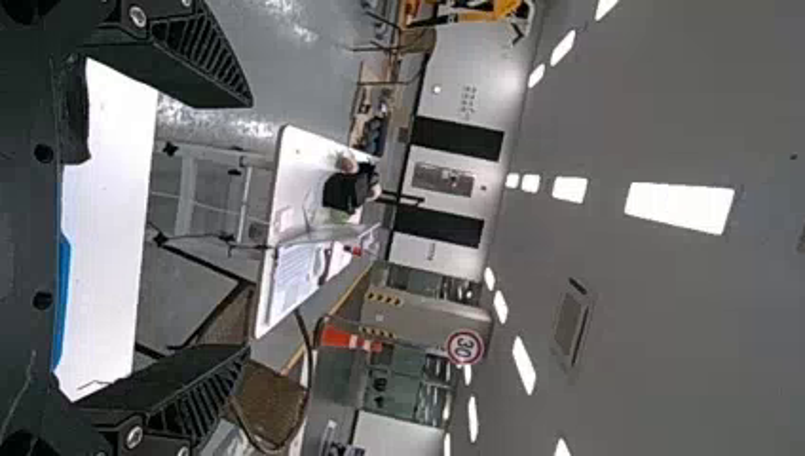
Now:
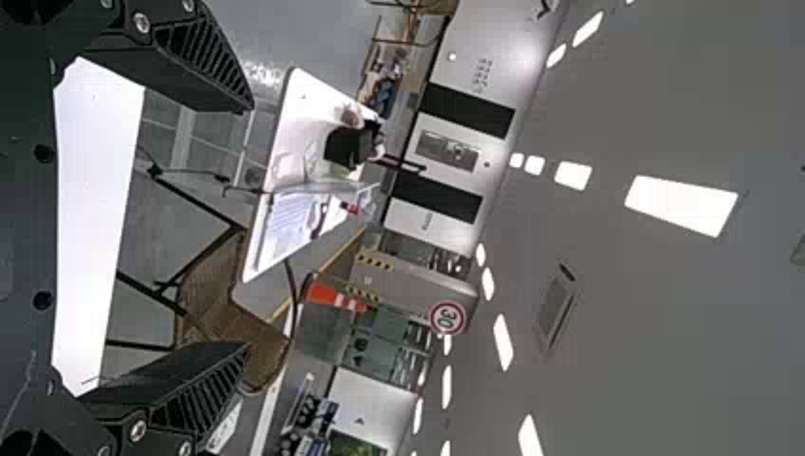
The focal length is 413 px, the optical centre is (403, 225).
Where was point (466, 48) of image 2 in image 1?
[448, 80]
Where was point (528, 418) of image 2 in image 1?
[561, 443]
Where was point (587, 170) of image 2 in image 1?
[583, 182]
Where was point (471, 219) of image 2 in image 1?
[475, 244]
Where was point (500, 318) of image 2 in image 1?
[517, 340]
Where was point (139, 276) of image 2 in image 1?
[153, 343]
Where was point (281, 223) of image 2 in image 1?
[288, 275]
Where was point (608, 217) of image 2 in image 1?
[610, 226]
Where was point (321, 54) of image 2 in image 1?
[310, 103]
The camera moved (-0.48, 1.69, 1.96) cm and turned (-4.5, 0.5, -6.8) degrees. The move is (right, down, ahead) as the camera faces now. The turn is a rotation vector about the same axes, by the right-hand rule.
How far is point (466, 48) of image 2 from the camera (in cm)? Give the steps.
Same point in image 1: (448, 80)
Lens distortion: small
Corrected for the turn = (448, 80) rotated by (4.5, -0.5, 6.8) degrees = (465, 49)
Disparity in x = 465 - 466 = -1 px, too small to triangulate
Depth ≈ 901.8 cm
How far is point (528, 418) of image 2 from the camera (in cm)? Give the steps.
Same point in image 1: (561, 443)
Lens distortion: small
Corrected for the turn = (561, 443) rotated by (4.5, -0.5, 6.8) degrees = (527, 419)
Disparity in x = 527 - 528 = -1 px, too small to triangulate
Depth ≈ 394.7 cm
